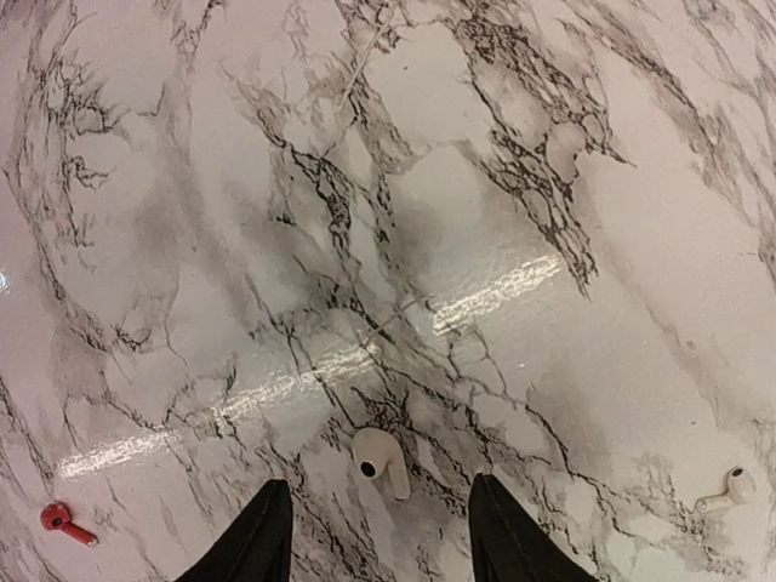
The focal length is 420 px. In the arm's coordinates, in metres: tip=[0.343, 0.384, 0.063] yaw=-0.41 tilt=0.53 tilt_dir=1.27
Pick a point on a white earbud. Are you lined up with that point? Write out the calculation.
White earbud: at (376, 448)
Where the gripper would land: (389, 445)
Offset right in the image ≈ -0.004 m
Offset up in the image ≈ -0.001 m
Image right, in the arm's axes = (cos(yaw), sin(yaw)) = (cos(-0.41), sin(-0.41)) = (0.917, -0.399)
Image up, in the arm's axes = (-sin(yaw), cos(yaw)) = (0.399, 0.917)
Move = offset right · image right + offset up · image up = -0.004 · (0.917, -0.399) + (-0.001) · (0.399, 0.917) = (-0.004, 0.001) m
New position = tip + move = (0.343, 0.384) + (-0.004, 0.001) = (0.339, 0.385) m
Length of the move = √((-0.004)² + 0.001²) = 0.004 m
Lined up (within 0.02 m)? 0.004 < 0.02, so yes
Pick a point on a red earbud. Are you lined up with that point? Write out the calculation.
Red earbud: at (55, 518)
Where the gripper would land: (389, 445)
Offset right in the image ≈ -0.161 m
Offset up in the image ≈ -0.056 m
Image right, in the arm's axes = (cos(yaw), sin(yaw)) = (cos(-0.41), sin(-0.41)) = (0.917, -0.399)
Image up, in the arm's axes = (-sin(yaw), cos(yaw)) = (0.399, 0.917)
Move = offset right · image right + offset up · image up = -0.161 · (0.917, -0.399) + (-0.056) · (0.399, 0.917) = (-0.170, 0.013) m
New position = tip + move = (0.343, 0.384) + (-0.170, 0.013) = (0.173, 0.397) m
Length of the move = √((-0.170)² + 0.013²) = 0.170 m
Lined up (within 0.02 m)? 0.170 ≥ 0.02, so no
